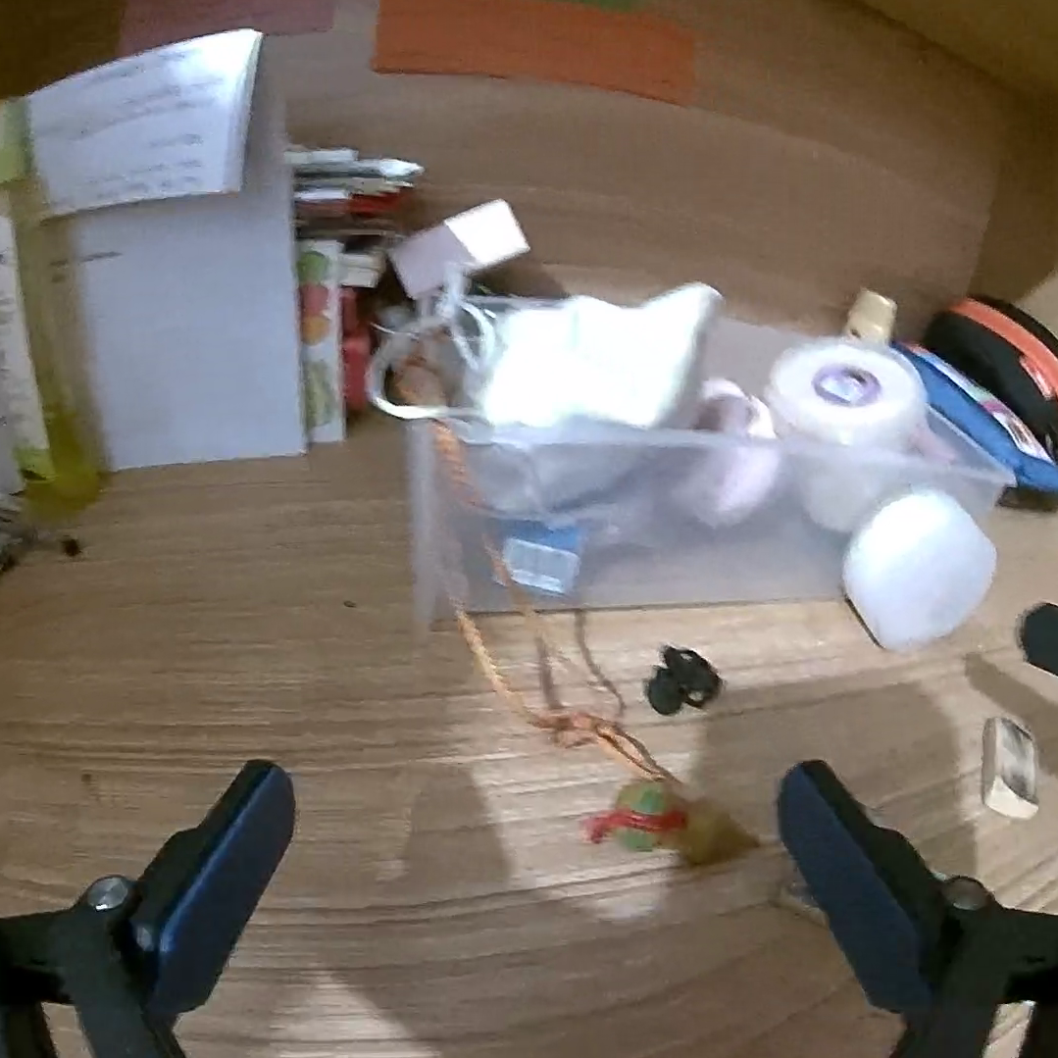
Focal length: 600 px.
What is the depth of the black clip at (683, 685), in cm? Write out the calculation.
Physical size ≈ 2.3 cm
Edge pixels: (668, 716), (699, 654)
Size in pixels = √((699 − 668)² + (716 − 654)²) = 69 px
Depth = focal length × physical size / size in pixels = 600 × 2.3 / 69 = 20.0 cm
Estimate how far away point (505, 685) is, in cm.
19.2
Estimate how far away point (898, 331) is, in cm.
43.5
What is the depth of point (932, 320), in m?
0.404
